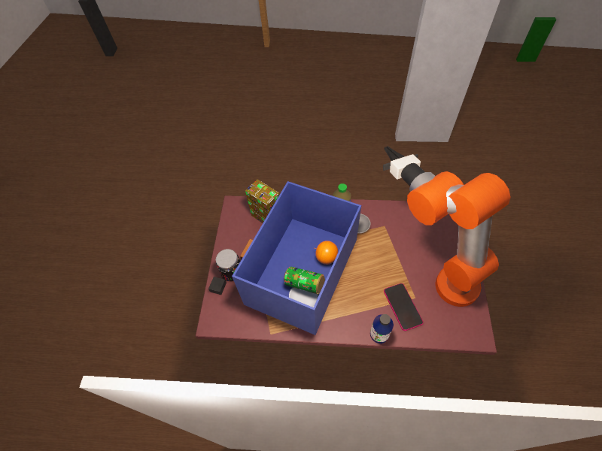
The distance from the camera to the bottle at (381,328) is 119 centimeters.
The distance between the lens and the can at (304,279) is 130 centimeters.
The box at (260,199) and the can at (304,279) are 32 centimeters apart.
